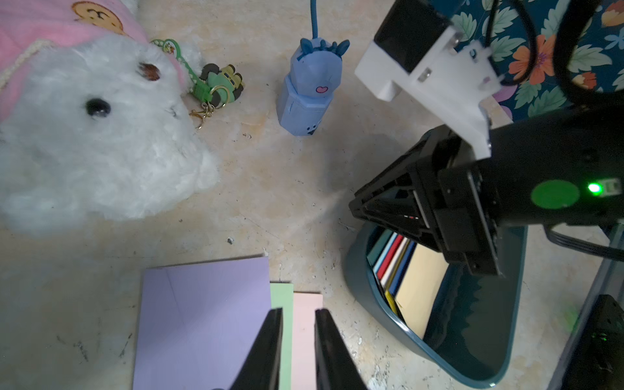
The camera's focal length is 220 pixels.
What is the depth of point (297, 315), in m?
0.219
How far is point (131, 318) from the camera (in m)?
0.182
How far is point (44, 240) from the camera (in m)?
0.183
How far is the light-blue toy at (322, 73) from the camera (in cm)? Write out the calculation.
Actual size ≈ 5.7 cm
Edges: (290, 62), (341, 80)
Apparent size = √((341 - 290)² + (80 - 62)²) = 54 px
Depth = focal length · actual size / apparent size = 220 · 5.7 / 54 = 23.2 cm
